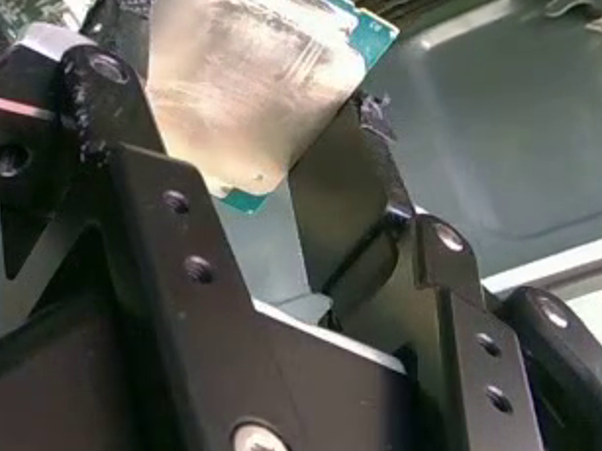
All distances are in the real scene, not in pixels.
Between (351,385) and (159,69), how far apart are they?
0.07 metres

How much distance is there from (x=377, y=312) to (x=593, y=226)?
0.473 feet

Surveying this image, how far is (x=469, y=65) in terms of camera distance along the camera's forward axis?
1.060 ft

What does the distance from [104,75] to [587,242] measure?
164 millimetres

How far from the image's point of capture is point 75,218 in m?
0.09

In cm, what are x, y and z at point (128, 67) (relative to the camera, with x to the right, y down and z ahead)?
(-2.6, -2.4, 11.4)

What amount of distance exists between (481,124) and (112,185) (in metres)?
0.23

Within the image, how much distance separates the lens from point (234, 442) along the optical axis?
2.55 inches

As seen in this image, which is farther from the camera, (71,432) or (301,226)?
(301,226)

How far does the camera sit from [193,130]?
0.15 m

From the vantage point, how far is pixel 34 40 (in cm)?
11.4

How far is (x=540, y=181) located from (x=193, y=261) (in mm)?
207

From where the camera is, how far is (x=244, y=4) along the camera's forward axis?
0.442 feet

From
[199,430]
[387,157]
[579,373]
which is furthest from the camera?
[387,157]

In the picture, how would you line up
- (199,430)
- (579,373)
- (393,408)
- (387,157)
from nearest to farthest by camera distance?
(199,430)
(393,408)
(579,373)
(387,157)

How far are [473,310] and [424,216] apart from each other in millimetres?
25

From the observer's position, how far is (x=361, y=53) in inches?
5.73

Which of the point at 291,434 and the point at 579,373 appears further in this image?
the point at 579,373

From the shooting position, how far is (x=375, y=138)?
0.476ft

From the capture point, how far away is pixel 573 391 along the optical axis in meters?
0.11

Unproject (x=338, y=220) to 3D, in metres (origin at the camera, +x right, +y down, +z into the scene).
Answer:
(0.006, -0.001, 0.138)

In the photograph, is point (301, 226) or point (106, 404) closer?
point (106, 404)

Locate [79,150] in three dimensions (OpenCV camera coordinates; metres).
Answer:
(-0.027, -0.009, 0.094)
